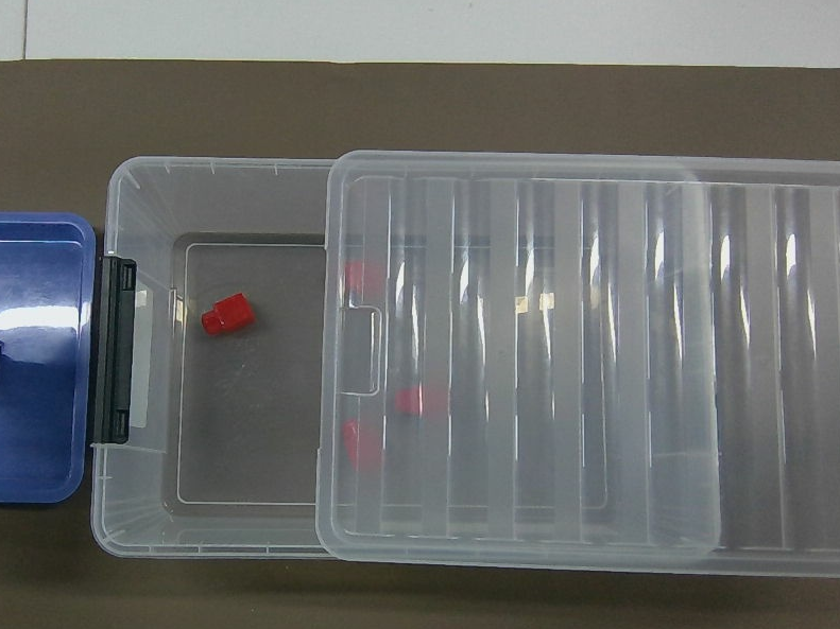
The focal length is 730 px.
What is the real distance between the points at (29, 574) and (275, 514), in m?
0.288
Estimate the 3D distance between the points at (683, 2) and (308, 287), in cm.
59.6
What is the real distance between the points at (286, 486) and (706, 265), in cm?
49.5
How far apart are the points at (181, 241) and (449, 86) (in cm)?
38.0
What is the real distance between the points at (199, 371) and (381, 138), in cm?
36.0
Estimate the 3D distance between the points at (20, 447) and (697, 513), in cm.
71.6
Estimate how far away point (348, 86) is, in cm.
89.3
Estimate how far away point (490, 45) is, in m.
0.904
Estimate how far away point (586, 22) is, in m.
0.910
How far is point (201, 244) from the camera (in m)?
0.876
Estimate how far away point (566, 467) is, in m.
0.673
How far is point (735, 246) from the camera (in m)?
0.694
